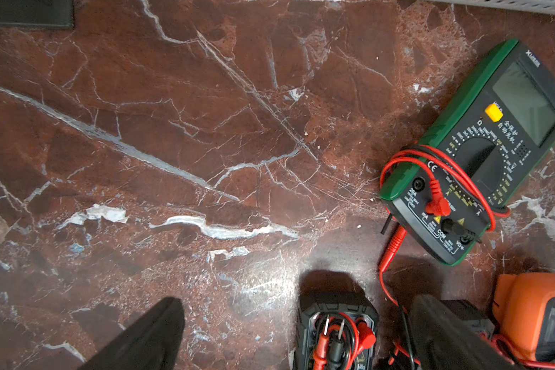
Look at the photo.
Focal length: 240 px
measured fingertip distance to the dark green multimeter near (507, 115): 8.4 in
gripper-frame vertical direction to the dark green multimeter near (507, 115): up
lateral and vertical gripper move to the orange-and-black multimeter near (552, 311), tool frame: right 8.0 in; down 3.5 in
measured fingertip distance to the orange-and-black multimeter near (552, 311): 9.1 in
